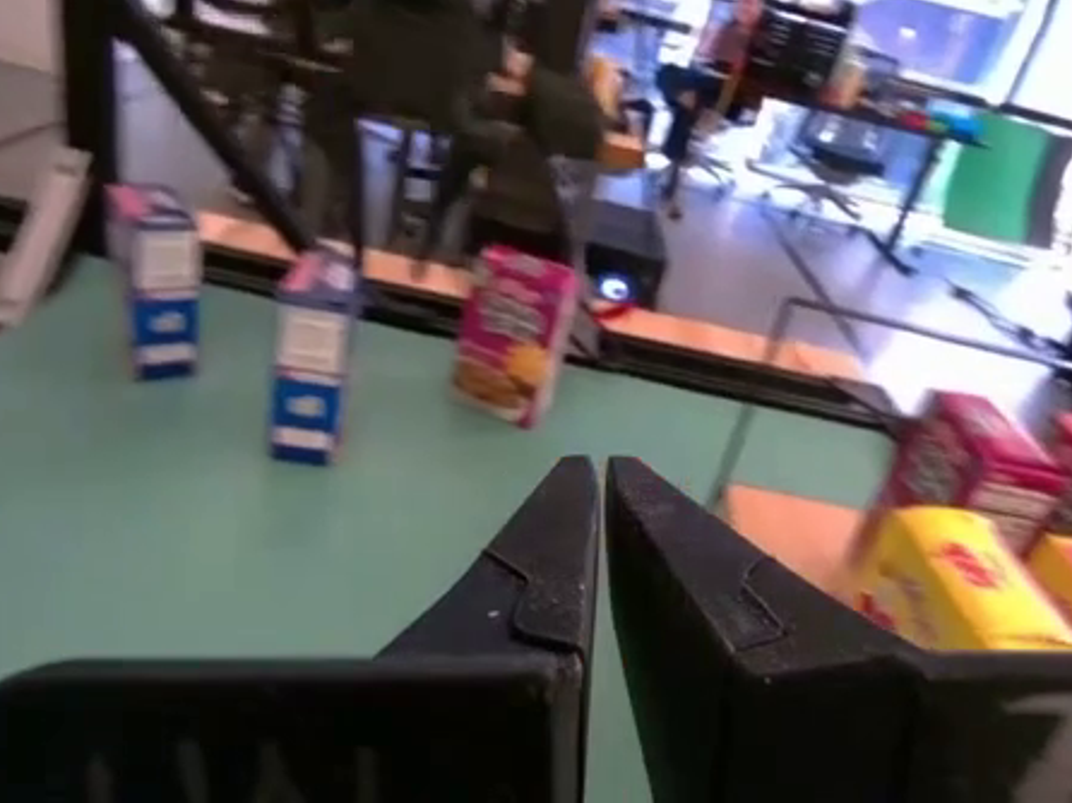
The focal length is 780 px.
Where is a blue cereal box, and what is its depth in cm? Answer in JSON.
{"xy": [318, 287], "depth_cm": 46.9}
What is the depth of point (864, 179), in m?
4.18
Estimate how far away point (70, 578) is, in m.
0.39
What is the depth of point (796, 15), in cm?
360.1
